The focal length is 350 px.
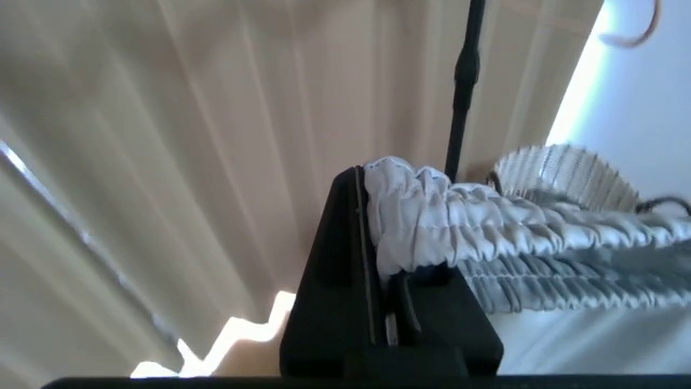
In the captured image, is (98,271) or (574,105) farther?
(574,105)

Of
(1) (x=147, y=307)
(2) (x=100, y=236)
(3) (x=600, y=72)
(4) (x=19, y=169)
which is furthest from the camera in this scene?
(3) (x=600, y=72)

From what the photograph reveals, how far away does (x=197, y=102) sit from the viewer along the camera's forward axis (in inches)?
24.61

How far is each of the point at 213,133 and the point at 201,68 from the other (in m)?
0.128

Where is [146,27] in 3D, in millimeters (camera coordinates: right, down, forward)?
(-290, -247, 516)

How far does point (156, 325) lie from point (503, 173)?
3.071 ft

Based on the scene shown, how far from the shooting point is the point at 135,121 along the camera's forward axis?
571 mm

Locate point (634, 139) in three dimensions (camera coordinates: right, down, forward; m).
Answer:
(0.871, -0.158, 1.018)

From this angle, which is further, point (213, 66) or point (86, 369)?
point (86, 369)

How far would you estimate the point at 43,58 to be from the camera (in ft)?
1.588

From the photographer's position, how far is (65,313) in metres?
0.743

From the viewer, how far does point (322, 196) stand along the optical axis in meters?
0.907

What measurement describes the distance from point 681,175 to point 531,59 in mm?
540

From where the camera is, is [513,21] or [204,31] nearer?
[204,31]

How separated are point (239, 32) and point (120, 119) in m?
0.241

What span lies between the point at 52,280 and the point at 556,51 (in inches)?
52.88

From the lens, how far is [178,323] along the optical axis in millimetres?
884

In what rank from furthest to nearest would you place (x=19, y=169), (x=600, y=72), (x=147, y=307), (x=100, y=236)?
(x=600, y=72) → (x=147, y=307) → (x=100, y=236) → (x=19, y=169)

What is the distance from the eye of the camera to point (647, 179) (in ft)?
3.398

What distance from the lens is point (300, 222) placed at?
2.911 ft

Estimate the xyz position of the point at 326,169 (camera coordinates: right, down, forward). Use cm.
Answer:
(-3.5, -6.0, 85.4)

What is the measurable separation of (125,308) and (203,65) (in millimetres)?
566

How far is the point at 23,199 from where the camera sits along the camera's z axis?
547mm
